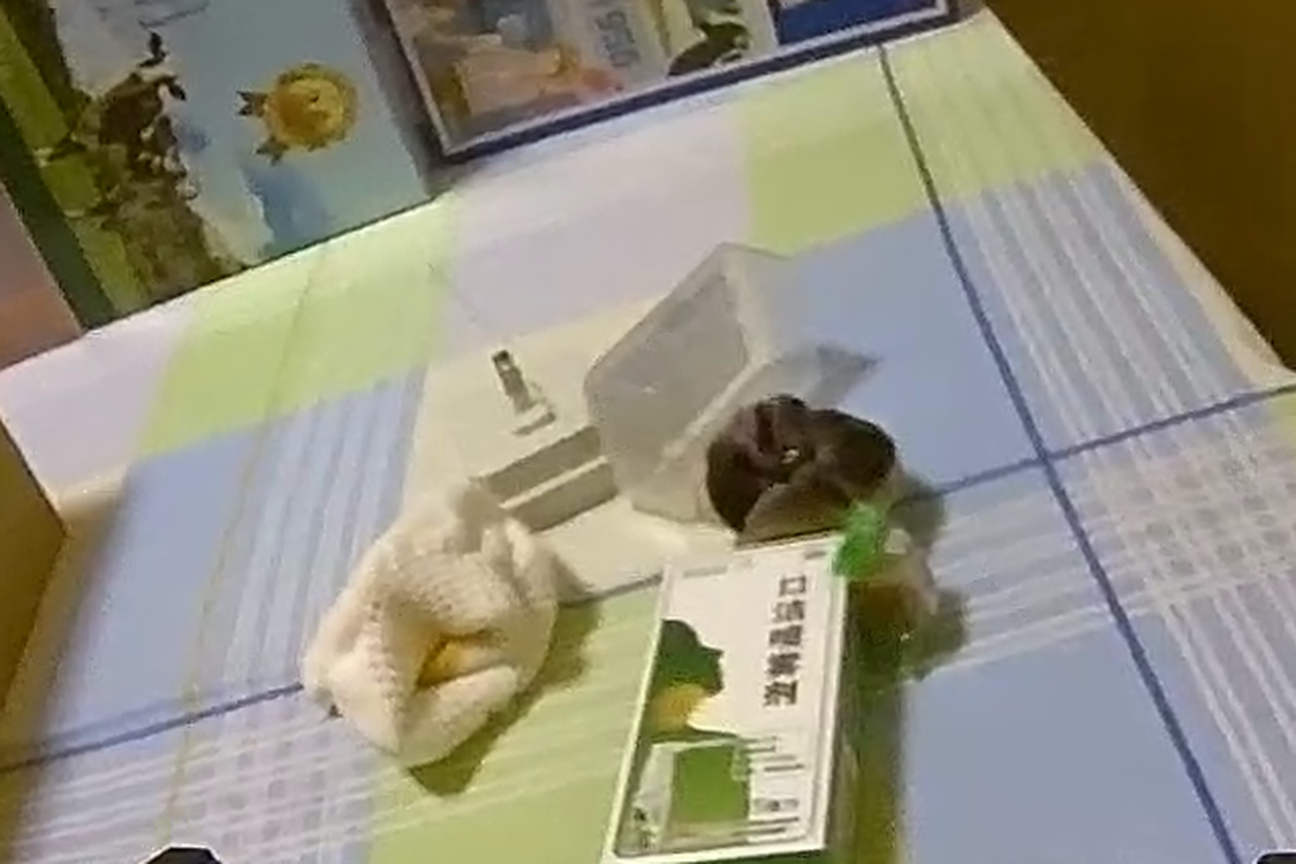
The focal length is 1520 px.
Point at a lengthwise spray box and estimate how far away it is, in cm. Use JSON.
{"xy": [733, 814], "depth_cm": 36.0}
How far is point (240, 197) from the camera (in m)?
0.739
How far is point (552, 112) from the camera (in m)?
0.776
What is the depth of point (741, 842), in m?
0.353
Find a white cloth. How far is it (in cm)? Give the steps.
Location: (439, 631)
Edge pixels: (361, 558), (516, 698)
Size in the image = √((516 - 361)² + (698 - 558)²) = 209 px
Actual size ≈ 6.3 cm
Depth = focal length × actual size / size in the image = 1520 × 6.3 / 209 = 45.8 cm
